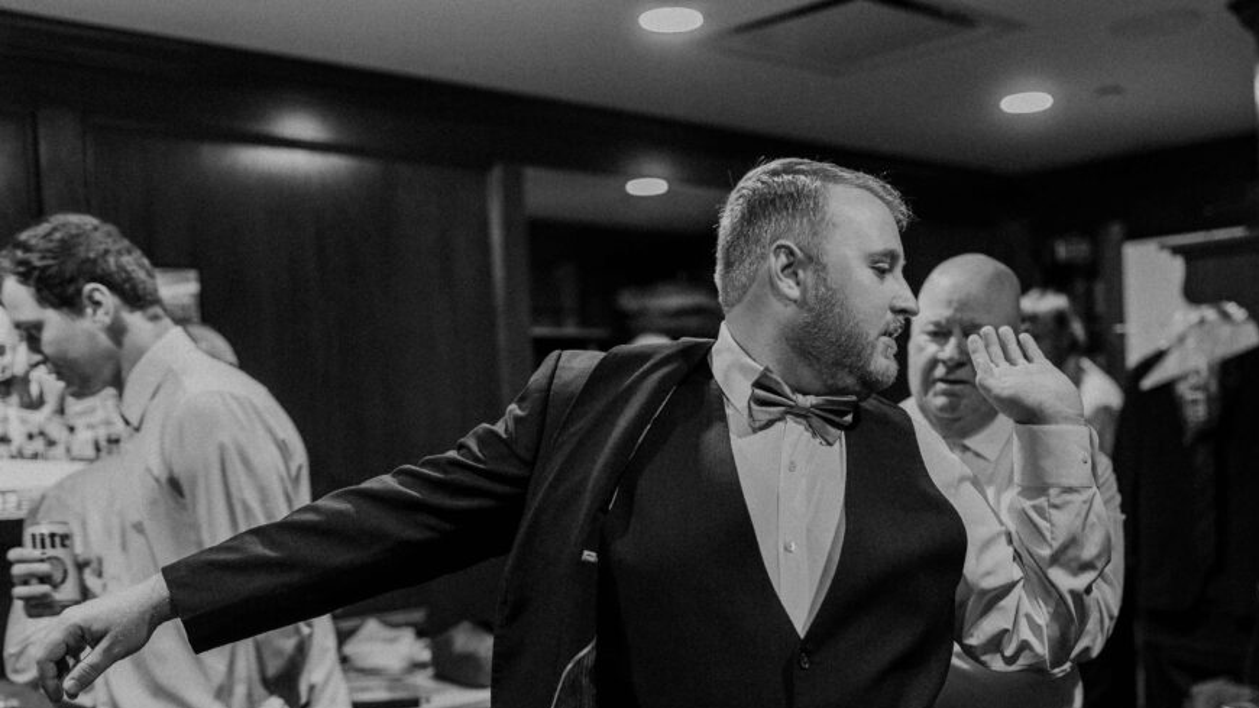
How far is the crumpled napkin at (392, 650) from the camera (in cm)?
364.6
